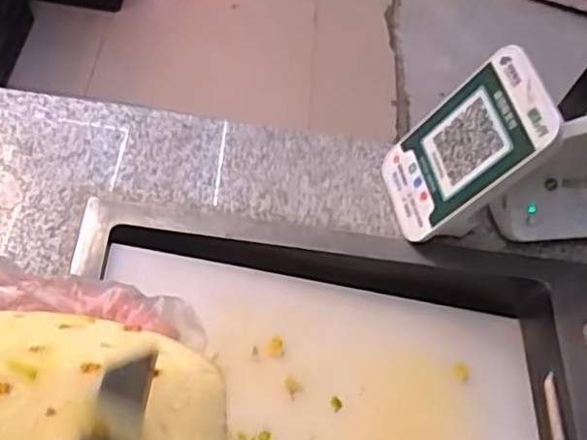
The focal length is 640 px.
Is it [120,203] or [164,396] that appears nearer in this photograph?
[164,396]

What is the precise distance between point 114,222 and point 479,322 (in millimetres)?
334

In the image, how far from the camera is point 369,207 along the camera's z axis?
0.586 m

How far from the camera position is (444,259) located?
0.562 m

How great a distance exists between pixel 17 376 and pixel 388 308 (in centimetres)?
40.4

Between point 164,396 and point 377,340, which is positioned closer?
point 164,396

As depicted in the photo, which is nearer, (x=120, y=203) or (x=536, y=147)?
(x=536, y=147)

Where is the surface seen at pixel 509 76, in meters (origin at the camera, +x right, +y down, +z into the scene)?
(0.160, -0.106, 0.518)

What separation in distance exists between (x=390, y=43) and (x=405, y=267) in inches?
63.16

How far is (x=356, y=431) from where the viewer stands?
0.491 metres

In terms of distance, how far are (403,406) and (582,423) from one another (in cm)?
12.9

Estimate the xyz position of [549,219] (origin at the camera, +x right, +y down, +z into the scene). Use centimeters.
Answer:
(21.1, 0.2, 56.7)

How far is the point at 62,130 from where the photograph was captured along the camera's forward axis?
581mm

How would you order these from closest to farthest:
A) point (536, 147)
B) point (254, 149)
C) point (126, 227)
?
point (536, 147), point (126, 227), point (254, 149)

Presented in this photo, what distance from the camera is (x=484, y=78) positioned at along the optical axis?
531mm

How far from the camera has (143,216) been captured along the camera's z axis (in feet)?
1.764

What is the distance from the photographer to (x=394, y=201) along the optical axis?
583 mm

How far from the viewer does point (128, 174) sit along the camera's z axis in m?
0.565

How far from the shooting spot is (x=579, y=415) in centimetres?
49.6

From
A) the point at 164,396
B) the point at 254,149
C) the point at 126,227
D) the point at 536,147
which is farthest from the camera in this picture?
the point at 254,149

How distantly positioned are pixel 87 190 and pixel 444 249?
1.019 feet

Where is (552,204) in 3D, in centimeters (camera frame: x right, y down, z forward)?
(21.3, -1.0, 56.7)

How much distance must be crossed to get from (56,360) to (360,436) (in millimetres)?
329
